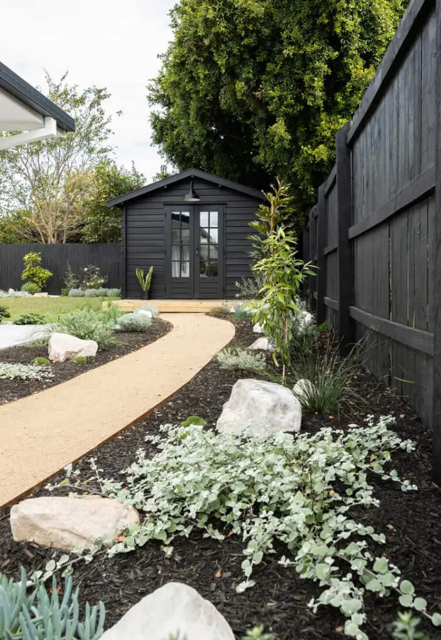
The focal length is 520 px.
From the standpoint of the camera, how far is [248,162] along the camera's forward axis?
15750 mm

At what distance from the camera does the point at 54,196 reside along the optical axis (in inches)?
874

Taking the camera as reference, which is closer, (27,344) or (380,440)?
(380,440)

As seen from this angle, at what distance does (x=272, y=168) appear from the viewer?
1336 cm

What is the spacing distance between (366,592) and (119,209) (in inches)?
786

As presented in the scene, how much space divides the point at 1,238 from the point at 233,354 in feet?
68.1

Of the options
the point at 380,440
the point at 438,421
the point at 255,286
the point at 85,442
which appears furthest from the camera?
the point at 255,286

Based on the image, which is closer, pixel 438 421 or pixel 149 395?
pixel 438 421

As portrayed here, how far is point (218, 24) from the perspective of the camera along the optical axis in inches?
479

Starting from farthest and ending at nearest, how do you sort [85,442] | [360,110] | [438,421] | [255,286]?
[255,286]
[360,110]
[85,442]
[438,421]

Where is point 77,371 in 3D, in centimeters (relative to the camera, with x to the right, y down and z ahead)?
(-134, 48, 491)

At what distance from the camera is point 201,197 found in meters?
12.8

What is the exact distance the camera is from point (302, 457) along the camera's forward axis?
2141 mm

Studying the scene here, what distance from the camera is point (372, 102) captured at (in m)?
3.71

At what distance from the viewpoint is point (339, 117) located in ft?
39.3

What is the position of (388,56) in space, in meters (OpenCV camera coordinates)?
(1.02, -1.61, 3.19)

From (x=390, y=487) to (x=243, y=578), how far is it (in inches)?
31.1

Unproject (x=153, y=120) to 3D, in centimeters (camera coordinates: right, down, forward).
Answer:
(-215, -643, 1681)

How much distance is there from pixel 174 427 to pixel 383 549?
1.55 metres

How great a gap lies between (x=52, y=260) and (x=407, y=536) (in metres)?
17.0

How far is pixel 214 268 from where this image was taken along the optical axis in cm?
1309

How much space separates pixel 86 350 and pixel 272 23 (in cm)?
1012
